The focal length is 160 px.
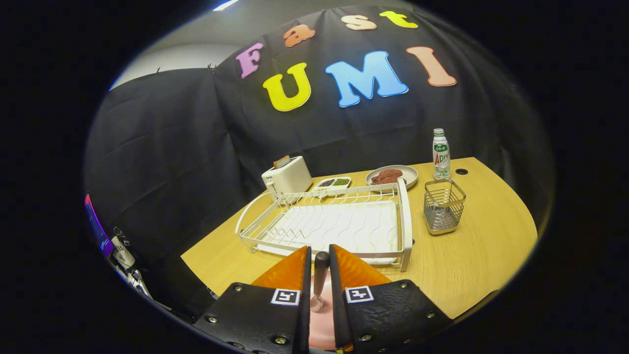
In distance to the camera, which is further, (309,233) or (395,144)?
(395,144)

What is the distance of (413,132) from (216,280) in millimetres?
924

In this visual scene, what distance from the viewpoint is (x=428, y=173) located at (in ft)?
1.682

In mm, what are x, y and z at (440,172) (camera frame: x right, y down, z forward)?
(396, -40, 416)

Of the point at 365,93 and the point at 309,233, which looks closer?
the point at 309,233

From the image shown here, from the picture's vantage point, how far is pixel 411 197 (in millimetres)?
412

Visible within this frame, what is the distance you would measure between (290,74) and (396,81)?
22.10 inches

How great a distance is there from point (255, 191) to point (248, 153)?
0.320m

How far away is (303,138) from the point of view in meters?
0.825

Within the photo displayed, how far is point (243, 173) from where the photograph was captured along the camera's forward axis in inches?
42.48

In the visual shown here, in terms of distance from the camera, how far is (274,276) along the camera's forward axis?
8.8 cm

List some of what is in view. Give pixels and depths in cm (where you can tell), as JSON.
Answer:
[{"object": "white dish rack", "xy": [338, 221], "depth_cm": 40.3}, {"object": "wire basket", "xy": [443, 206]}, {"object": "pink plate", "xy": [322, 330]}]

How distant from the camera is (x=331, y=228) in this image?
0.381 meters

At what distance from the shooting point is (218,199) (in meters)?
0.935

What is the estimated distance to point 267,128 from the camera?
0.878 meters

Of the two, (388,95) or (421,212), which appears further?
(388,95)

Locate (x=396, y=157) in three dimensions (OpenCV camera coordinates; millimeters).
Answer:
(364, -138, 678)

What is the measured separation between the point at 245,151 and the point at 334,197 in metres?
0.776
